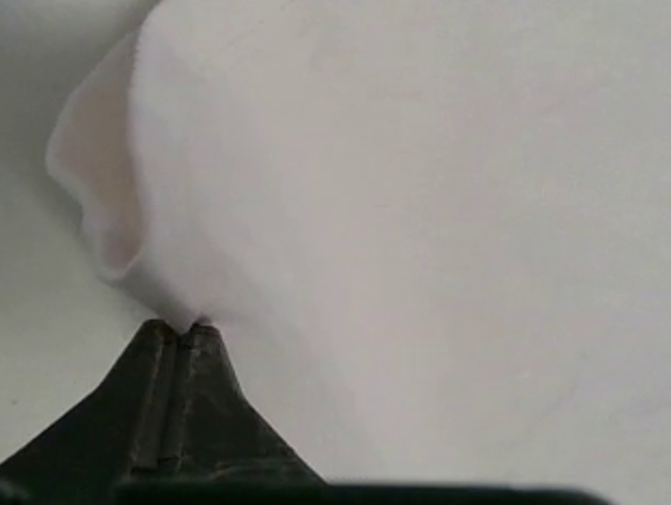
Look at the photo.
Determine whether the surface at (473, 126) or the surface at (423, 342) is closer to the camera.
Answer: the surface at (473, 126)
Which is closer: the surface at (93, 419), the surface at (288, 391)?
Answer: the surface at (93, 419)
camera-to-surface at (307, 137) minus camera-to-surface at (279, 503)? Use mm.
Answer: 179mm
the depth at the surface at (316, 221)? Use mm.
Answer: 227mm
